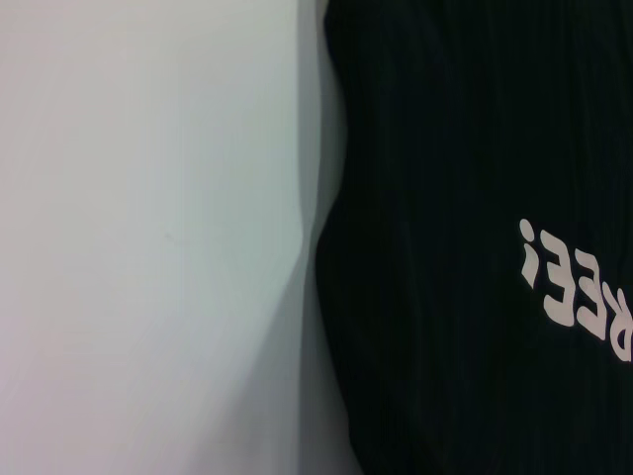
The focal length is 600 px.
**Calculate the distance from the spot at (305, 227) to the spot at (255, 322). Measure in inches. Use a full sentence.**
The real-world distance between the spot at (305, 227) and the spot at (255, 322) is approximately 1.8in.

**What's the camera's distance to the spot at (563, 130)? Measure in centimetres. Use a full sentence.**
The spot at (563, 130) appears at a camera distance of 39.7cm.

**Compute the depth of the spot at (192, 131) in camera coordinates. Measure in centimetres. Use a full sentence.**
The spot at (192, 131) sits 20.1cm from the camera.

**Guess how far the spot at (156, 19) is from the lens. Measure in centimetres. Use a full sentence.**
Along the camera's viewing axis, the spot at (156, 19) is 20.2cm out.

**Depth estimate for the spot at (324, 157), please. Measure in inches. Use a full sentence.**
The camera sees the spot at (324, 157) at a depth of 9.5in.

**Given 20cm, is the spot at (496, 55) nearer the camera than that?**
No.

